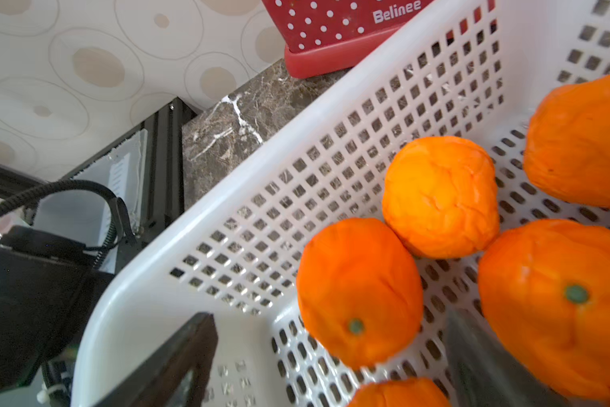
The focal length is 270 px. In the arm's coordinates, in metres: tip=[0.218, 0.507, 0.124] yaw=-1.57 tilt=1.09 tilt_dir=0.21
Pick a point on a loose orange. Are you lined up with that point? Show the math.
Loose orange: pixel (357, 291)
Where the gripper would land if lowered vertically: (357, 333)
Error right in the picture ~ 0.002 m
Error up in the picture ~ 0.015 m
Picture right, in the arm's axes = (cos(yaw), sin(yaw)) = (cos(-1.57), sin(-1.57)) = (0.001, -1.000)
Picture up, in the arm's axes = (-sin(yaw), cos(yaw)) = (1.000, 0.001)
Move = error right * picture right + error up * picture up = 0.002 * (0.001, -1.000) + 0.015 * (1.000, 0.001) = (0.015, -0.002) m
Target = tip + move = (0.218, 0.507) + (0.015, -0.002) = (0.233, 0.505) m
Length of the move = sqrt(0.015**2 + (-0.002)**2) = 0.015 m
Lined up (within 0.02 m)? 0.015 < 0.02, so yes
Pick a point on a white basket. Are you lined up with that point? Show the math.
White basket: pixel (235, 182)
Where the gripper would land if lowered vertically: (357, 333)
Error right in the picture ~ -0.054 m
Error up in the picture ~ 0.065 m
Picture right, in the arm's axes = (cos(yaw), sin(yaw)) = (cos(-1.57), sin(-1.57)) = (0.001, -1.000)
Picture up, in the arm's axes = (-sin(yaw), cos(yaw)) = (1.000, 0.001)
Move = error right * picture right + error up * picture up = -0.054 * (0.001, -1.000) + 0.065 * (1.000, 0.001) = (0.065, 0.054) m
Target = tip + move = (0.218, 0.507) + (0.065, 0.054) = (0.283, 0.561) m
Length of the move = sqrt(0.065**2 + 0.054**2) = 0.085 m
Lined up (within 0.02 m)? 0.085 >= 0.02, so no
